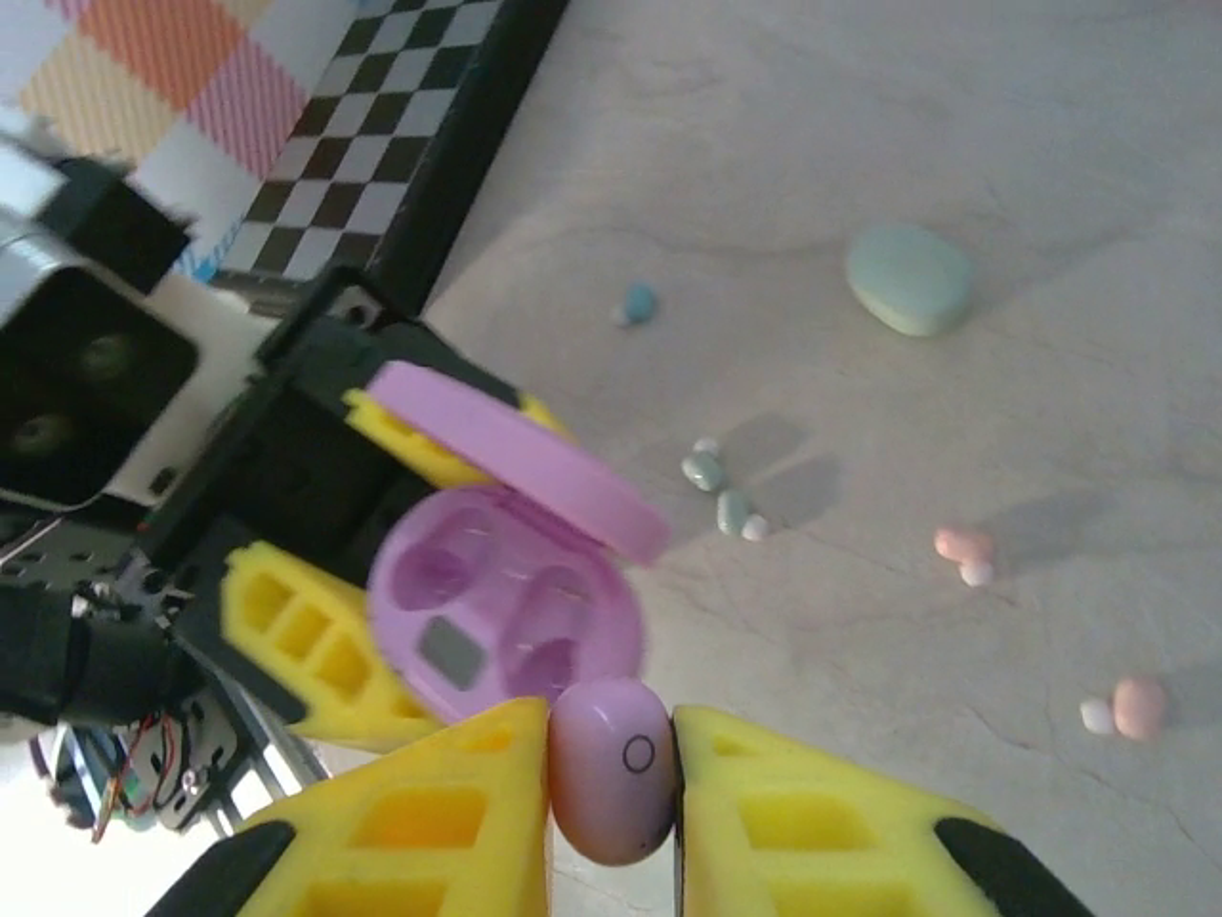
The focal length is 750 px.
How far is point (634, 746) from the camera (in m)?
0.082
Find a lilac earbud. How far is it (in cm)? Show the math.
Position in the image: (608, 730)
Endpoints: (607, 679), (617, 864)
Span in the image = √((617 - 607)² + (864 - 679)²) = 185 px
Actual span ≈ 2.0 cm
Depth = focal length · actual span / span in the image = 750 · 2.0 / 185 = 8.1 cm
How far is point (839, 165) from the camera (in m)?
0.410
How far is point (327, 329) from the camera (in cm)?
17.5
